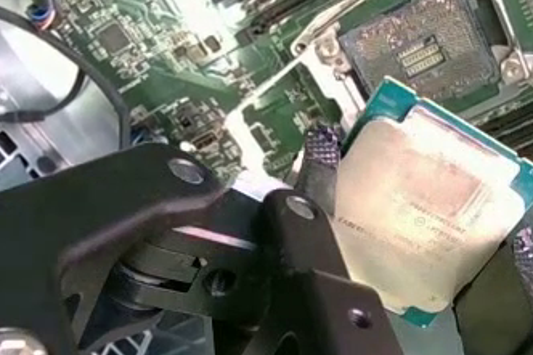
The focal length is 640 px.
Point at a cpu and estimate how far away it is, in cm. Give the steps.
Location: (432, 203)
Opposite edges: (340, 161), (491, 254)
Size in pixels = sqrt((491 - 340)**2 + (254 - 161)**2) = 177 px
Actual size ~ 4.2 cm
Distance from the camera = focal length * actual size / size in pixels = 640 * 4.2 / 177 = 15.2 cm
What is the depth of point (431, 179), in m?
0.139
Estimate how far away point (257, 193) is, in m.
0.120
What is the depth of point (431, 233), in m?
0.147
